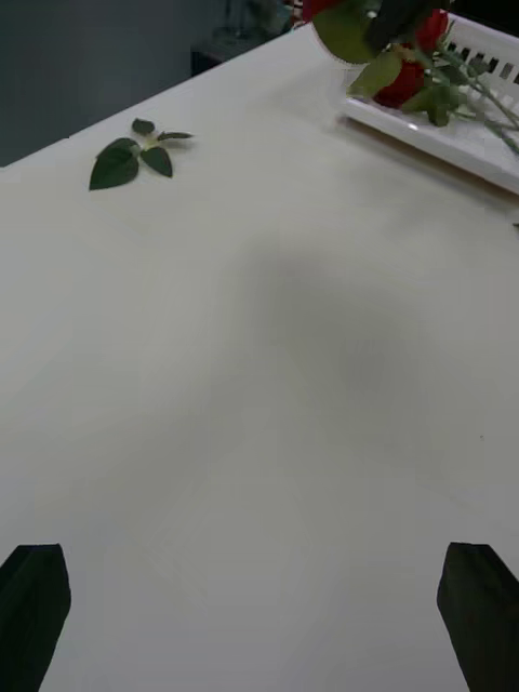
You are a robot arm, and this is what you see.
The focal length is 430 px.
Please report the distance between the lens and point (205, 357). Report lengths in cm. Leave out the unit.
37.5
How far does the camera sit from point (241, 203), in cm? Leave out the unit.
50.6
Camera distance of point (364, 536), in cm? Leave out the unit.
30.7
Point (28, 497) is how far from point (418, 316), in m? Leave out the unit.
0.385
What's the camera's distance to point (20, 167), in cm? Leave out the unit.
48.5
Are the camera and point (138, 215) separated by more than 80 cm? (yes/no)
No
